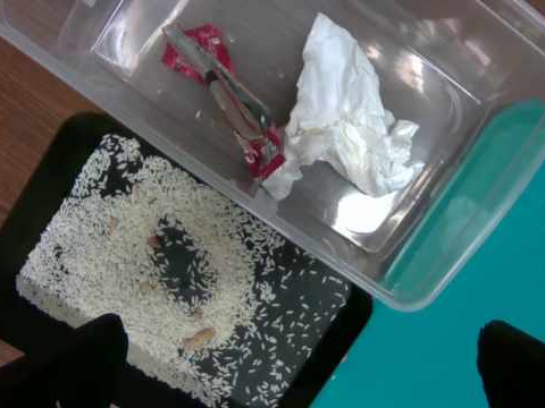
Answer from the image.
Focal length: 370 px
Moving forward 290 mm along where it's aimed, does the hand stay short of the black tray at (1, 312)? Answer yes or no.
No.
The black tray — left of the gripper or not? Answer yes or no.
Yes.
